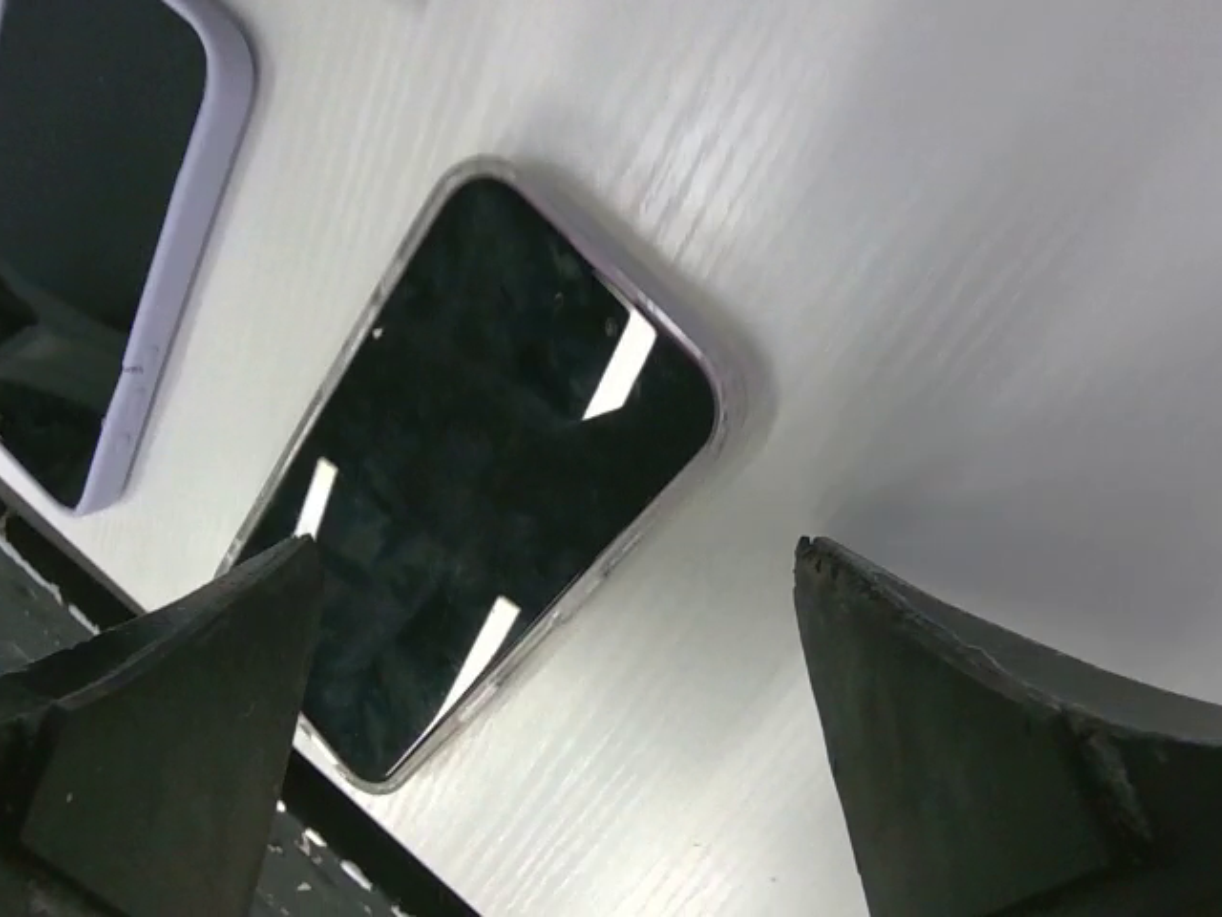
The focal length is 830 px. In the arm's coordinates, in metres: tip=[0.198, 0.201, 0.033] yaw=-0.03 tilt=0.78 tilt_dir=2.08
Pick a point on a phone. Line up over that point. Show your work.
Phone: pixel (510, 428)
Spot straight below the gripper: (601, 524)
Offset right in the picture: about -0.022 m
Offset up in the picture: about 0.018 m
Picture right, in the arm's axes = (cos(yaw), sin(yaw)) = (cos(-0.03), sin(-0.03)) = (1.000, -0.030)
Picture up, in the arm's axes = (-sin(yaw), cos(yaw)) = (0.030, 1.000)
Move = offset right * picture right + offset up * picture up = -0.022 * (1.000, -0.030) + 0.018 * (0.030, 1.000) = (-0.021, 0.019) m
Goal = tip + move = (0.198, 0.201) + (-0.021, 0.019) = (0.177, 0.220) m
Length of the move = sqrt((-0.021)^2 + 0.019^2) = 0.028 m
Lined up before the move (within 0.02 m)? 0.028 >= 0.02, so no
